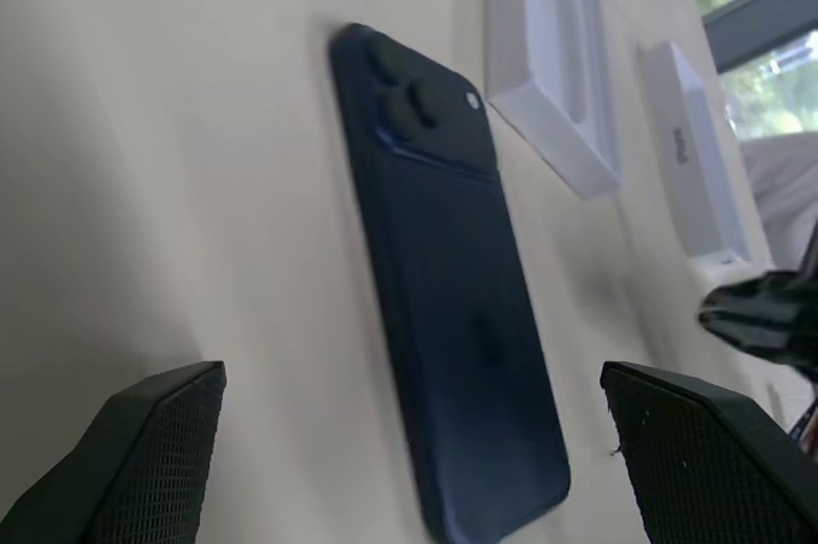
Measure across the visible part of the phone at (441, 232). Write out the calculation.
Actual span: about 15.8 cm
Edges: (402, 46), (505, 536)
Span in pixels = sqrt((505 - 402)^2 + (536 - 46)^2) = 501 px
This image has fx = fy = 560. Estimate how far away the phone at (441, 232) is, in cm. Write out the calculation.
Depth = focal length * actual span / span in pixels = 560 * 15.8 / 501 = 17.7 cm
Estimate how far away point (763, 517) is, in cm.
6.2
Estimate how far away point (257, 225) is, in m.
0.132
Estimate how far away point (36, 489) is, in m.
0.061
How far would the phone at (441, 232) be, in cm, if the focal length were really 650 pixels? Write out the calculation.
Depth = focal length * actual span / span in pixels = 650 * 15.8 / 501 = 20.5 cm
